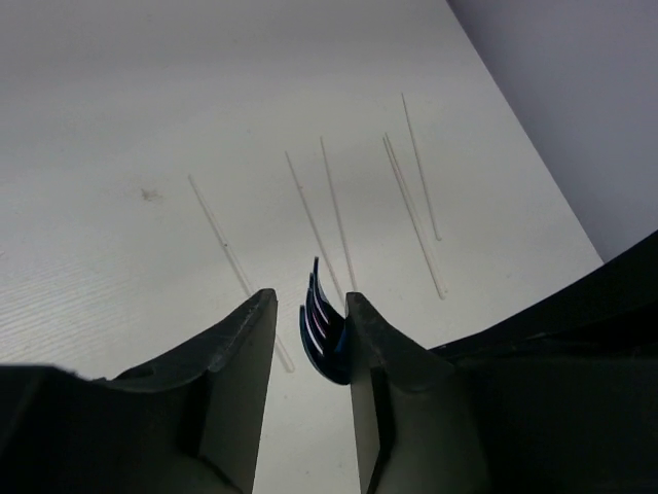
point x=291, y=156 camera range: 487 mm
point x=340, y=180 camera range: 506 mm
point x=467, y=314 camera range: 521 mm
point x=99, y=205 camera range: 384 mm
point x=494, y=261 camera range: 567 mm
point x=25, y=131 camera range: 377 mm
